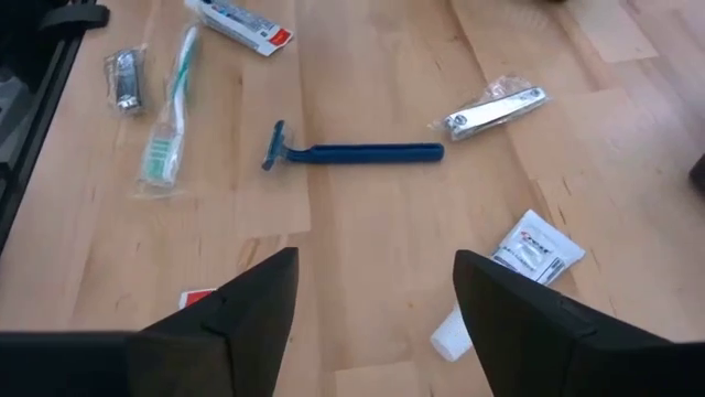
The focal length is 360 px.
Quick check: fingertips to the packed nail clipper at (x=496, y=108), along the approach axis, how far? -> Roughly 14.9 cm.
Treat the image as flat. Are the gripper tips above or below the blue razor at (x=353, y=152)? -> The gripper tips appear below the blue razor at (x=353, y=152) in the image.
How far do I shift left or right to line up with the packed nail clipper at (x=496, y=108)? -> 8.8 cm to the right, more or less.
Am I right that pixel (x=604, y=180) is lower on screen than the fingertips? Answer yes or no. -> No.
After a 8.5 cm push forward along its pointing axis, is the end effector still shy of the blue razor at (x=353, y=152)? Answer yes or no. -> Yes.
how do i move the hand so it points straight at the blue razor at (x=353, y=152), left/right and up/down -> Translate 0.8 cm to the left and 0.3 cm up.
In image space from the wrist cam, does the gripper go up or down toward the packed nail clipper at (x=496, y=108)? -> Camera frame says up.
